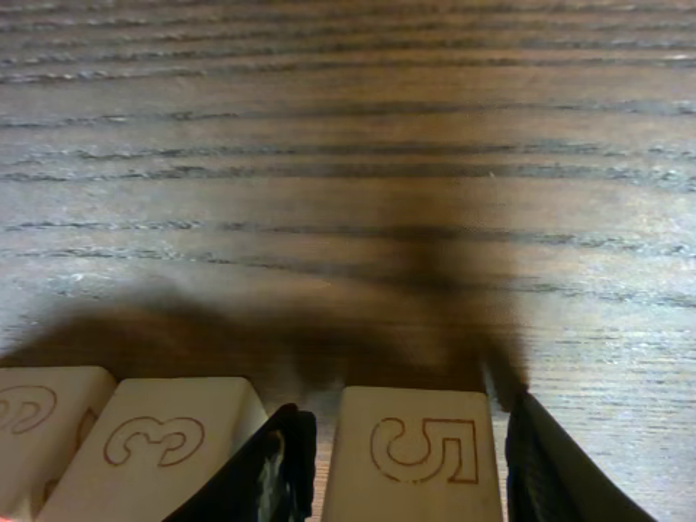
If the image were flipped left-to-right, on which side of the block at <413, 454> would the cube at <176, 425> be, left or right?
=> right
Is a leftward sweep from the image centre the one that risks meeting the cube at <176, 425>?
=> yes
